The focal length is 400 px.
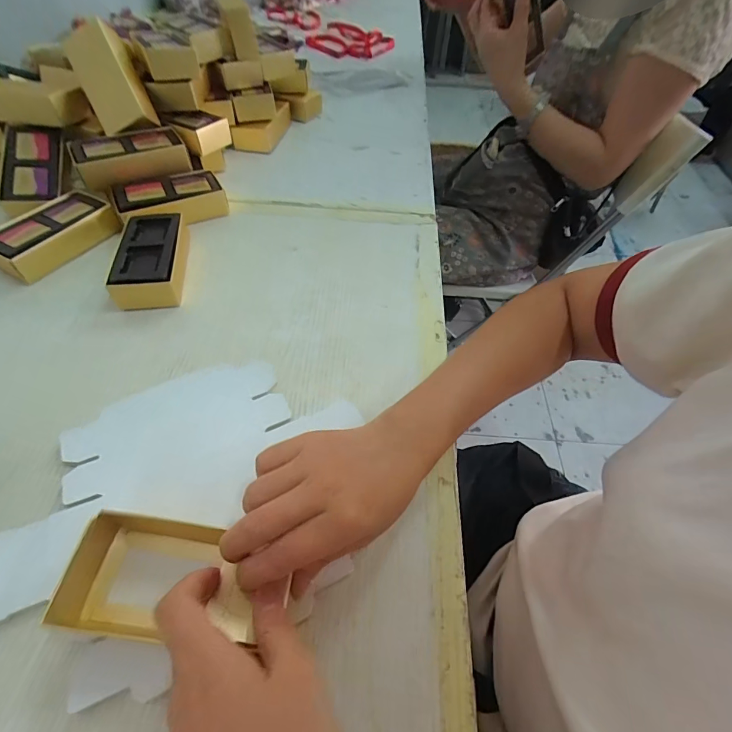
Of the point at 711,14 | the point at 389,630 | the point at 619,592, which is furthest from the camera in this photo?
the point at 711,14

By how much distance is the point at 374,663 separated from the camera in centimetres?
22.6

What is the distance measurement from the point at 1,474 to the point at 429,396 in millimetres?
303

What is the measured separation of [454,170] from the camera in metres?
0.896

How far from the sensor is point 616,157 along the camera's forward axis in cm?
66.9

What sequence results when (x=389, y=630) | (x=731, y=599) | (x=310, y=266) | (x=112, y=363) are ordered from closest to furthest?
1. (x=731, y=599)
2. (x=389, y=630)
3. (x=112, y=363)
4. (x=310, y=266)

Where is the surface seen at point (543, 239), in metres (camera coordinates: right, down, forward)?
(0.359, -0.255, 0.810)

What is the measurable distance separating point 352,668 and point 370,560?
5.6cm

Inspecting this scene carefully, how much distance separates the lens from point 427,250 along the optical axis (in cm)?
45.5

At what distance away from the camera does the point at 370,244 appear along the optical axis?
460mm

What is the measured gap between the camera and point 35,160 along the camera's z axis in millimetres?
451

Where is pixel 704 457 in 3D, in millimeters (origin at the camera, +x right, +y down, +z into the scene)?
(163, 44, 193)

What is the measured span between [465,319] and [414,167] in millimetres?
886

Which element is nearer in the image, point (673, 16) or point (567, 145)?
point (673, 16)

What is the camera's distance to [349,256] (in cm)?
44.2

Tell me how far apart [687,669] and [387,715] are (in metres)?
0.144

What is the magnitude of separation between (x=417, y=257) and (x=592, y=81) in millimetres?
514

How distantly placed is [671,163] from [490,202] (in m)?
0.301

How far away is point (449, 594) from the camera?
9.76 inches

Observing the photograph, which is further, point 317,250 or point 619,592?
point 317,250

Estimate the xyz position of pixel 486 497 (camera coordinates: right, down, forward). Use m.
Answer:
(0.133, 0.144, 0.441)

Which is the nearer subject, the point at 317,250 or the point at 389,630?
the point at 389,630

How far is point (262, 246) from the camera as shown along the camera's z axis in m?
0.459
